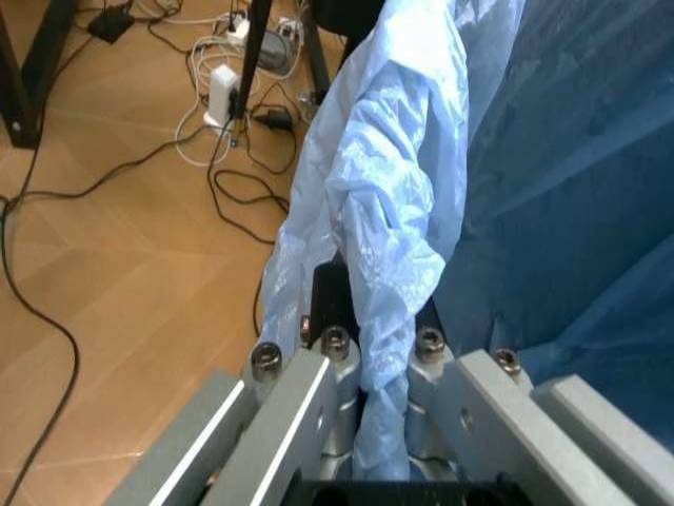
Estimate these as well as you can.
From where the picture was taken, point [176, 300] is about 34.4in away.
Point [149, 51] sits 51.1in from the camera.
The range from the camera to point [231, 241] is 39.8in.
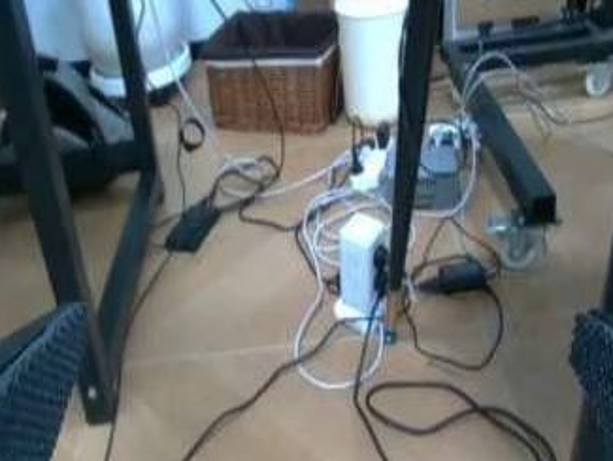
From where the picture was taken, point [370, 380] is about 45.0in away.
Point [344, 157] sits 70.9in from the camera.
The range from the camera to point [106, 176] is 67.4in.
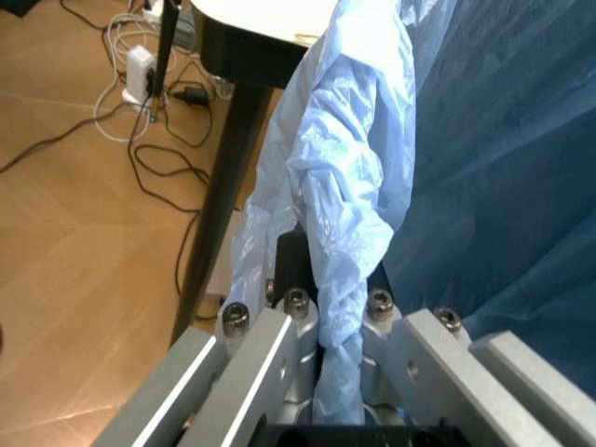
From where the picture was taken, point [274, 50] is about 10.0in away.
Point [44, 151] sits 36.4in from the camera.
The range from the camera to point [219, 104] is 53.0in.
